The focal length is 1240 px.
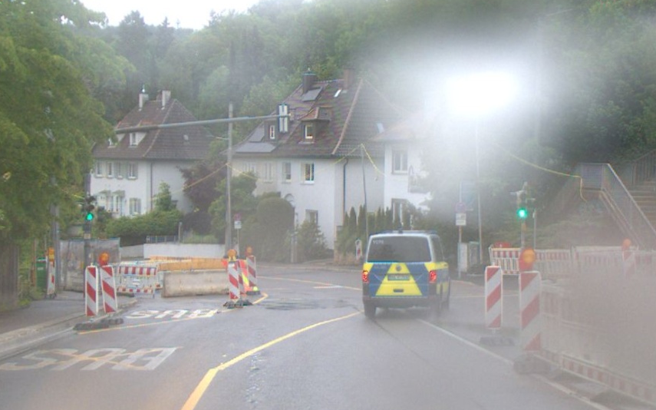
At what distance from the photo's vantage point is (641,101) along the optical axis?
151 ft

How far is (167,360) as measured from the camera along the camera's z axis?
58.9 ft

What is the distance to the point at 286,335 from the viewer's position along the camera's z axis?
76.0 feet

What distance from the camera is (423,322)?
2673cm

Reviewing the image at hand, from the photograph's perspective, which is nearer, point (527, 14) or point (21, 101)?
point (21, 101)

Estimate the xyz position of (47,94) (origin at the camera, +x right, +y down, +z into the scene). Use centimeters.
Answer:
(-734, -274, 3275)

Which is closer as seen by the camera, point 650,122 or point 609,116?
point 650,122

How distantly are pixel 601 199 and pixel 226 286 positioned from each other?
14849 millimetres

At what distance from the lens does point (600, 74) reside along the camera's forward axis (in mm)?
51652

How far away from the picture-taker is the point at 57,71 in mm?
28056

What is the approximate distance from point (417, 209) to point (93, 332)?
118ft

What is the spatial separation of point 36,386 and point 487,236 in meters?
39.4

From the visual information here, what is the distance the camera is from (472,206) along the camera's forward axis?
162ft

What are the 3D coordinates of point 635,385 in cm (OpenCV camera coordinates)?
(320, 178, 1275)

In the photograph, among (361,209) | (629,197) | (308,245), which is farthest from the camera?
(308,245)

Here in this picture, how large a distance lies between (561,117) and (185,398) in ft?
136

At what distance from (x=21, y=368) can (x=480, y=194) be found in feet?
116

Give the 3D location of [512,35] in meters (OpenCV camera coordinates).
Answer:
(8.06, -7.00, 54.08)

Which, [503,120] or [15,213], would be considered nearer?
[15,213]

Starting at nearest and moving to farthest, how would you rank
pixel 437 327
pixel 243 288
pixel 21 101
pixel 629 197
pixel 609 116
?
pixel 437 327 → pixel 21 101 → pixel 243 288 → pixel 629 197 → pixel 609 116

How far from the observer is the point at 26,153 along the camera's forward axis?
98.9 ft

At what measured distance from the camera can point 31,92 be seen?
28976 mm

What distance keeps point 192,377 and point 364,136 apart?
62.8 metres
